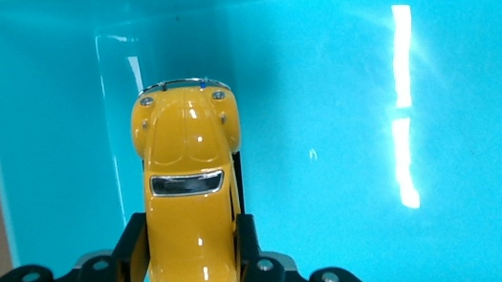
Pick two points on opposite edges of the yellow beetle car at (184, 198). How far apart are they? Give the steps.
True span ~ 3.8 cm
Endpoints: (145, 199), (239, 198)
Span in pixels = sqrt((239 - 145)**2 + (199 - 198)**2) = 94 px
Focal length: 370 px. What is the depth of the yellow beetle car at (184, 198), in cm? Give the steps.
Depth = focal length * true span / span in pixels = 370 * 3.8 / 94 = 15.0 cm
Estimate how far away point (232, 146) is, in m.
0.155
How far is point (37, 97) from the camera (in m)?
0.220
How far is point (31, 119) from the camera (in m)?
0.214
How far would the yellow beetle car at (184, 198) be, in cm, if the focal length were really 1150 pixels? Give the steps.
Depth = focal length * true span / span in pixels = 1150 * 3.8 / 94 = 46.5 cm
